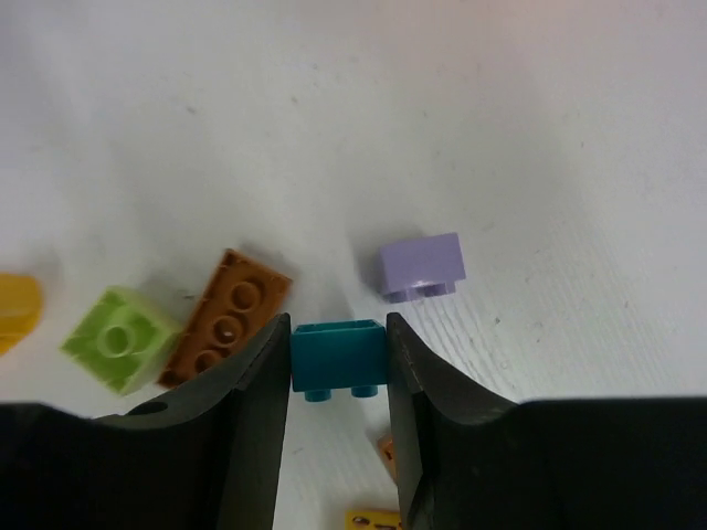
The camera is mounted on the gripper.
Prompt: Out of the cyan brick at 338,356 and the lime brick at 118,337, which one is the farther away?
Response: The lime brick.

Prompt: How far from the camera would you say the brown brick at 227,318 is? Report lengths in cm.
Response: 18.5 cm.

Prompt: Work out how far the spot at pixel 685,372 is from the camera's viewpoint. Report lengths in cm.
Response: 20.6 cm.

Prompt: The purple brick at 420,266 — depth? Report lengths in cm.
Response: 17.3 cm.

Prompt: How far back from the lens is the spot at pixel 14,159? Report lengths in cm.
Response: 19.9 cm.

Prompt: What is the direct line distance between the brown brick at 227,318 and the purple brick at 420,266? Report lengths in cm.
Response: 8.4 cm.

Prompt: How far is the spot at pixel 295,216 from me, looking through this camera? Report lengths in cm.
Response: 20.4 cm.

